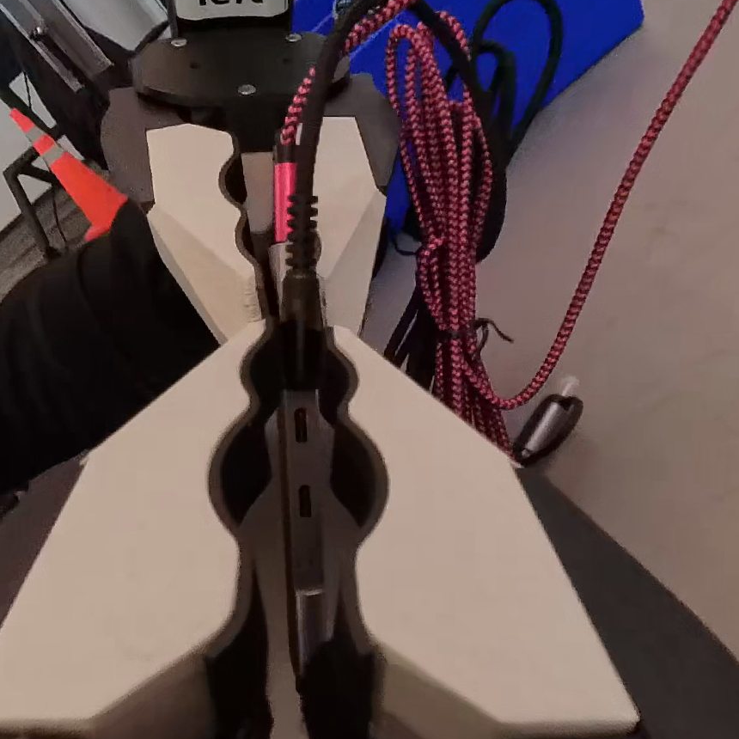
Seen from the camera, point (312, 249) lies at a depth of 15 centimeters.
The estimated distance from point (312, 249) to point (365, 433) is 6 centimeters.
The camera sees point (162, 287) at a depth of 31 centimeters.
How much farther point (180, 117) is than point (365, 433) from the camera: 11 centimeters.
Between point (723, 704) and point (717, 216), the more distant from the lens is point (717, 216).
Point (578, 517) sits 9 centimeters from the camera.
